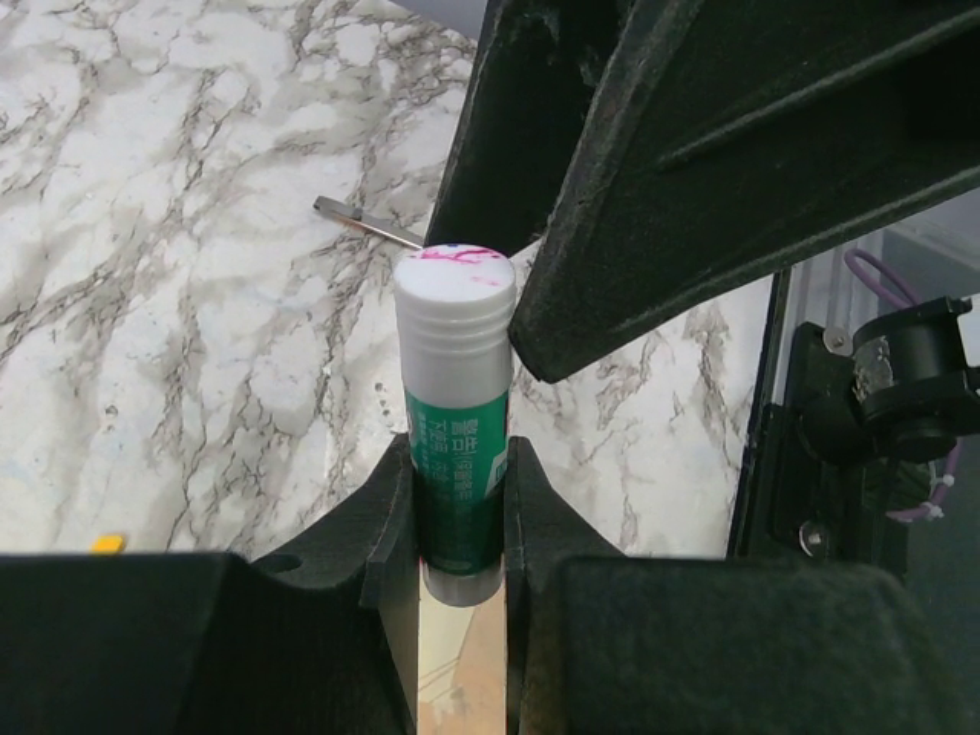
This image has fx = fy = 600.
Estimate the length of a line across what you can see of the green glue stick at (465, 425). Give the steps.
Physical size ≈ 1.7 cm
Endpoints: (409, 425), (506, 425)
Size in pixels = 506 - 409 = 97 px
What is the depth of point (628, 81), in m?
0.081
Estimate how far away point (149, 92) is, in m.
0.476
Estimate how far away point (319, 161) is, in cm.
48.5
